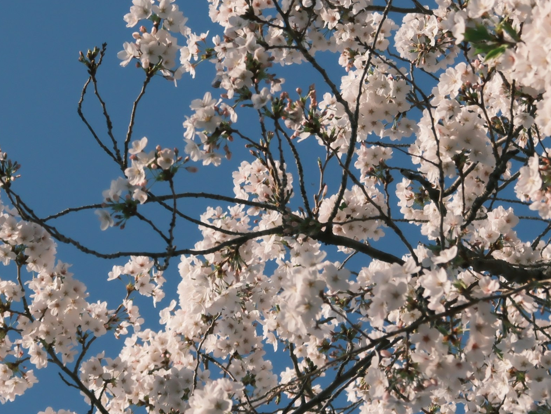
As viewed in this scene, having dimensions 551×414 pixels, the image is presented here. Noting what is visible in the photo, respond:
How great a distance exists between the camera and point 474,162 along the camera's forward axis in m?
5.38

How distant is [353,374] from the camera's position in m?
4.54

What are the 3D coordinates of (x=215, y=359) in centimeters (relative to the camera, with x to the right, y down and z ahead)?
(-50, 128, 743)

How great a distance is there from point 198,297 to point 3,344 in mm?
1554

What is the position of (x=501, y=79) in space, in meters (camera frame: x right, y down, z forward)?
(1.29, -0.73, 4.68)

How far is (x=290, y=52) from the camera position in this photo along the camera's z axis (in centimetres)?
565

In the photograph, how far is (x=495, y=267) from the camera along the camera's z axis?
4.93 metres

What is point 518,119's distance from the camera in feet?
15.5

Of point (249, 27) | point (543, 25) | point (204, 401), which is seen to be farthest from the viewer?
point (249, 27)

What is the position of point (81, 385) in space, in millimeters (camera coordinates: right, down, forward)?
(-1297, 1175, 5917)

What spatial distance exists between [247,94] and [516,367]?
2603 mm

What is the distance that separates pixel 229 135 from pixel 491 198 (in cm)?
182

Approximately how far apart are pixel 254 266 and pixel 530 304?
7.46 ft

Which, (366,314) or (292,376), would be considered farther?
(292,376)

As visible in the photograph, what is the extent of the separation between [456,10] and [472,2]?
0.39ft

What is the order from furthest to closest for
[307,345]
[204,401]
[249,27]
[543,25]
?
[307,345] > [249,27] > [204,401] > [543,25]

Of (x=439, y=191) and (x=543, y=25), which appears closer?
(x=543, y=25)

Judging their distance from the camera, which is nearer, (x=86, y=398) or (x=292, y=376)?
(x=86, y=398)

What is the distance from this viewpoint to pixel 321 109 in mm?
6513

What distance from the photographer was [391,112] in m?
6.10

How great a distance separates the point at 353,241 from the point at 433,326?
805 millimetres

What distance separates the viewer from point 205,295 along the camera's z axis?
719cm

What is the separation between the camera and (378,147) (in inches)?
255
